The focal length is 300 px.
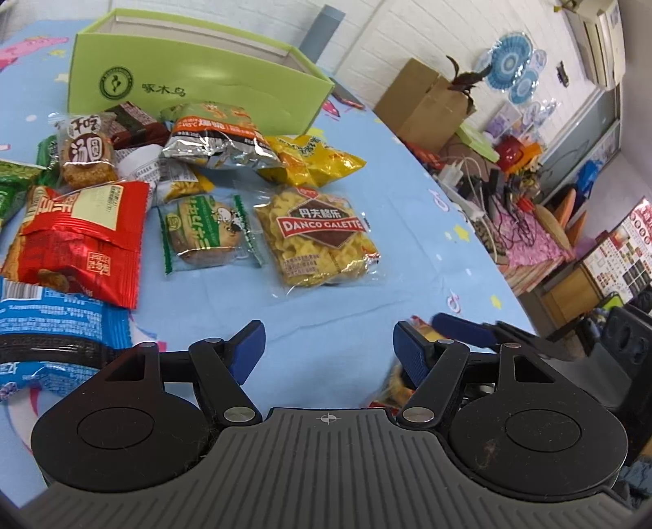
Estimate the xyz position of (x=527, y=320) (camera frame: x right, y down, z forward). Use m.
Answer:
(0.318, 0.108, 0.416)

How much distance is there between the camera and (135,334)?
0.455 feet

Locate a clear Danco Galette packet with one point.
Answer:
(322, 236)

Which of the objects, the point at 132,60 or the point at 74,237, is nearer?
the point at 74,237

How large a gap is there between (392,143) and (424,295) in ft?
1.269

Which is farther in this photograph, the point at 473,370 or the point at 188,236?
the point at 188,236

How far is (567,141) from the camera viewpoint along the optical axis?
1.714 m

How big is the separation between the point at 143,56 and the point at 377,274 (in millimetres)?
305

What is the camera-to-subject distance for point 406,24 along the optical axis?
0.716 meters

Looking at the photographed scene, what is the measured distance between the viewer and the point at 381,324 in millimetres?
245

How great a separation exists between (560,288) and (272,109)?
2789 mm

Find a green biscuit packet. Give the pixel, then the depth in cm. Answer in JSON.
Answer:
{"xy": [208, 234], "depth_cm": 18.7}

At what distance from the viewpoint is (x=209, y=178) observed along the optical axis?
24.5 centimetres

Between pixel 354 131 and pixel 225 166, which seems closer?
pixel 225 166

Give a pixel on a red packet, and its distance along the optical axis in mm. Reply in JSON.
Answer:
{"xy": [82, 240], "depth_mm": 122}

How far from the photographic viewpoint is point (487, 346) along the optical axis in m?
0.226

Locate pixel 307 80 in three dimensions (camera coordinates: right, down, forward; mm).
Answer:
(-27, -188, 288)

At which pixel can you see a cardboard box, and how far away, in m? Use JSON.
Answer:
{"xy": [428, 102], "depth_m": 0.836}

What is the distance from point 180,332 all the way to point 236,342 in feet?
0.229

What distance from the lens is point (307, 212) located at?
0.786 feet

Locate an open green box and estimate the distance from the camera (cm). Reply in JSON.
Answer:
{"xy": [196, 77], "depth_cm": 23.6}

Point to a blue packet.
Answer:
[53, 334]

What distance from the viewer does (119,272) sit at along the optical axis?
0.137 m
